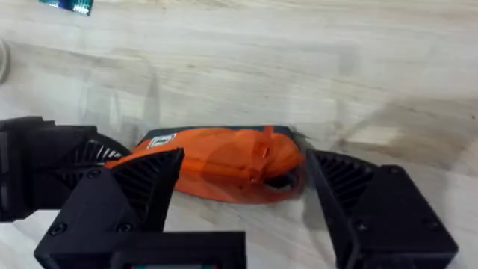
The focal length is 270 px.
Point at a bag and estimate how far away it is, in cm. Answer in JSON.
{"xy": [223, 168], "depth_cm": 24.9}
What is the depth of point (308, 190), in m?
0.30
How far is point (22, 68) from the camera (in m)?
0.57
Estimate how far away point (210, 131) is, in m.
0.30
